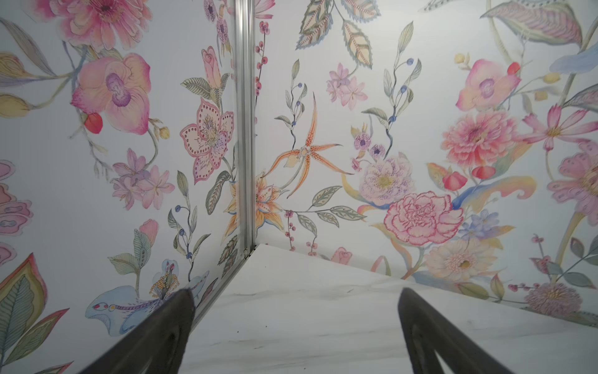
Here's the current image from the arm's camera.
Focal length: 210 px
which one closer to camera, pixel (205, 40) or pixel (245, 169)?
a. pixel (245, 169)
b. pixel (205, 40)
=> b
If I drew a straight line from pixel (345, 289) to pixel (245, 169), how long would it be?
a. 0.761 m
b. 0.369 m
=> b
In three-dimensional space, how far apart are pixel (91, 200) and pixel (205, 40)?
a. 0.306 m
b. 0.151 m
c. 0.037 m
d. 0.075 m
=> a
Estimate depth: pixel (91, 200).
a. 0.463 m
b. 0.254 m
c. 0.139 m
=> b
